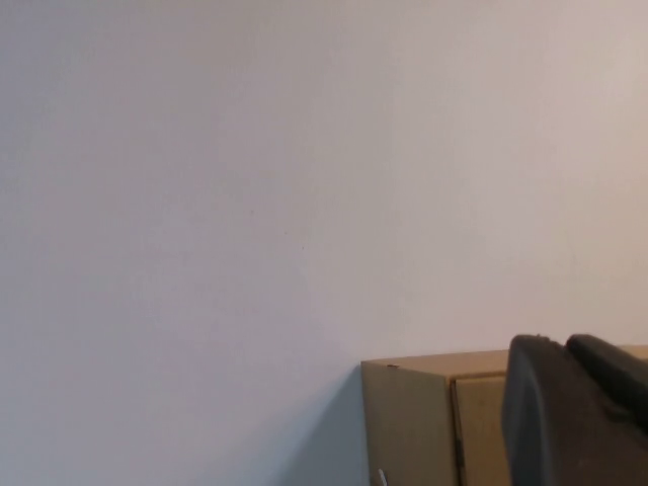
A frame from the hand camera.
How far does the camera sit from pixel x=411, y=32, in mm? approx. 380 mm
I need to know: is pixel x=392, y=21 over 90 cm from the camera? nope
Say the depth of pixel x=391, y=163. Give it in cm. approx. 36.4 cm
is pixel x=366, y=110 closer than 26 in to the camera yep
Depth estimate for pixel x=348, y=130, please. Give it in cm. approx. 36.2 cm
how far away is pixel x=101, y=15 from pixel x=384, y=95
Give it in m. approx. 0.166 m
